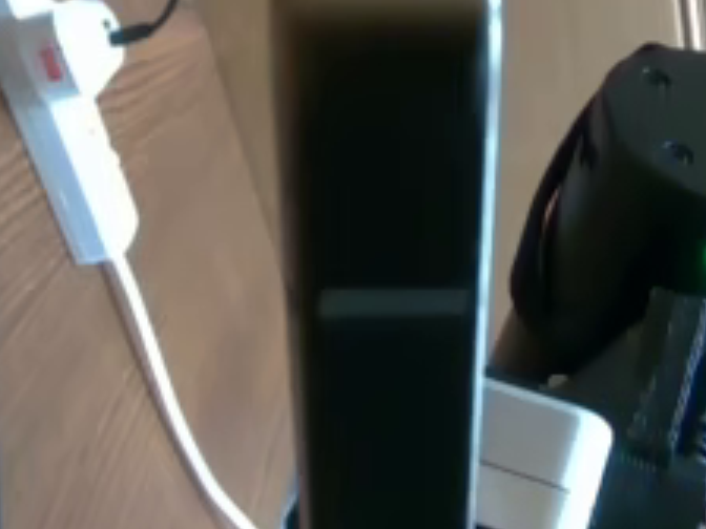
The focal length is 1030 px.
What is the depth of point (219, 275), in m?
0.861
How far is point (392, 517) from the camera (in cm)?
6.0
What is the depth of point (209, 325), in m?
0.820
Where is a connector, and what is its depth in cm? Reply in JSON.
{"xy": [55, 51], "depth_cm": 53.6}
